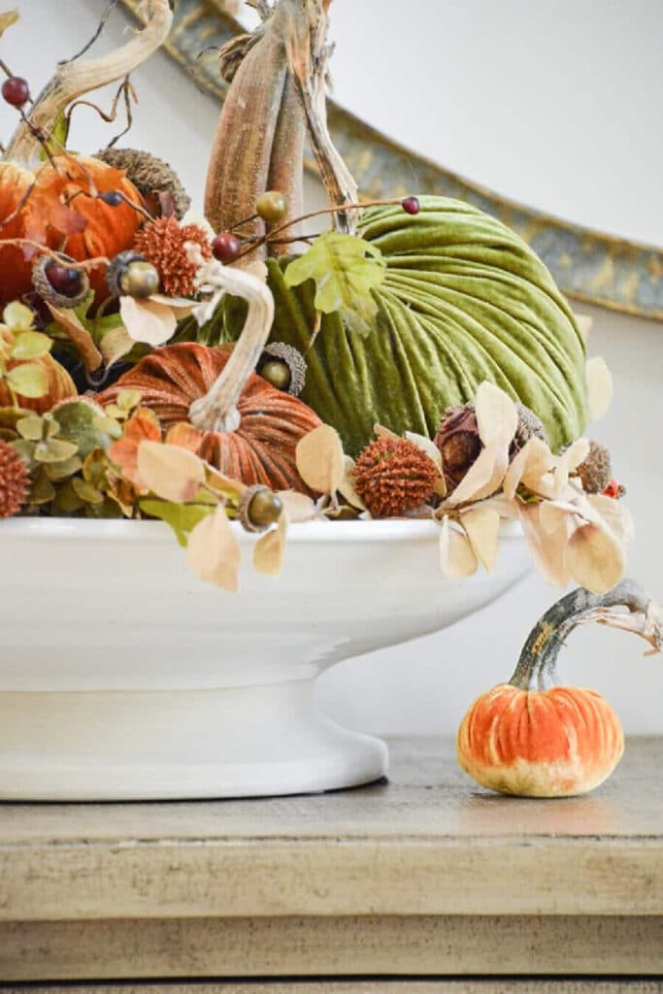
Estimate depth: the green velvet pumpkin near (438, 328). Don't use digits.
eighty-nine centimetres
How far is the green leaf near (342, 278) away from the orange velvet pumpkin near (254, 411)? Don't use digits.
seven centimetres
What's the distance to the orange velvet pumpkin near (254, 411) from the camera position? Don't use digits.
eighty-three centimetres
Need depth of the pumpkin stem near (241, 355) from the camera. Don't use digits.
seventy-nine centimetres
how far is it the spot at (239, 655) to the green velvet pumpkin near (438, 328)
Don't use digits.
eighteen centimetres
